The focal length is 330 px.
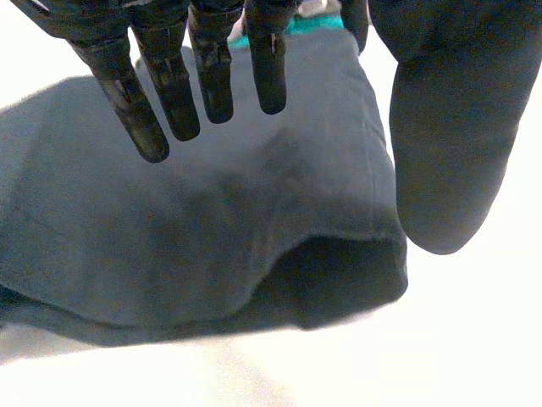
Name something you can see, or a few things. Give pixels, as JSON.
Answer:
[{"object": "hem", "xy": [339, 270]}]

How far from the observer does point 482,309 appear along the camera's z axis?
244mm
